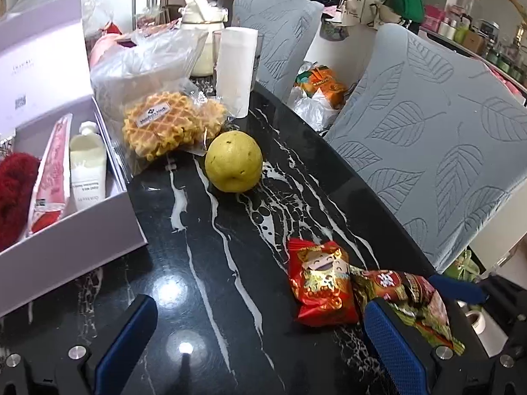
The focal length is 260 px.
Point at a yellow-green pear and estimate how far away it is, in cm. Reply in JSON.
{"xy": [233, 160], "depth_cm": 21.0}
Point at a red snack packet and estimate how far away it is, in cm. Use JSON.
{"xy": [321, 281], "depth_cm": 16.5}
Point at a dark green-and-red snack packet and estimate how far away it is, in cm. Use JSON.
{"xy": [407, 300], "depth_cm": 13.6}
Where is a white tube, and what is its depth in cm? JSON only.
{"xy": [86, 167], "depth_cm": 20.7}
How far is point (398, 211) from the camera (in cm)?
43.9
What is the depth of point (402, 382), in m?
0.067
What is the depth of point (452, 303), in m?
0.192
